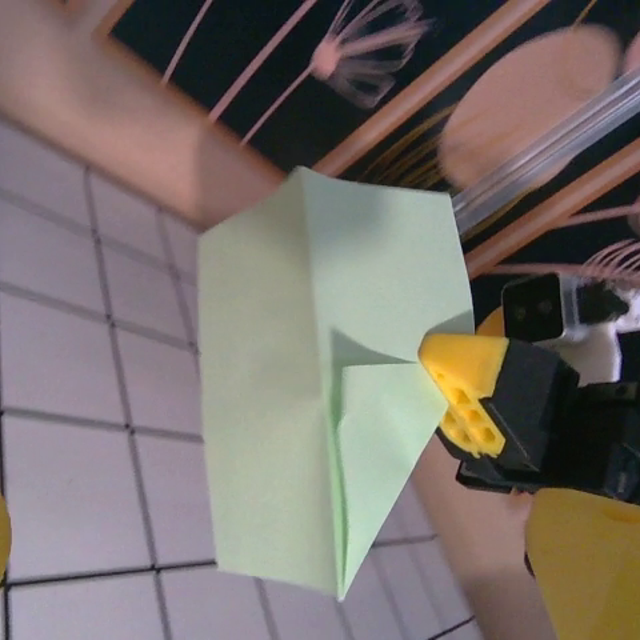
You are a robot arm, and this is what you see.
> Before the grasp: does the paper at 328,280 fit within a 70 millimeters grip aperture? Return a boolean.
False
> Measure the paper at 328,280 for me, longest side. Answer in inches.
7.5
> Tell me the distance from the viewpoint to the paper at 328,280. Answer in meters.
0.252
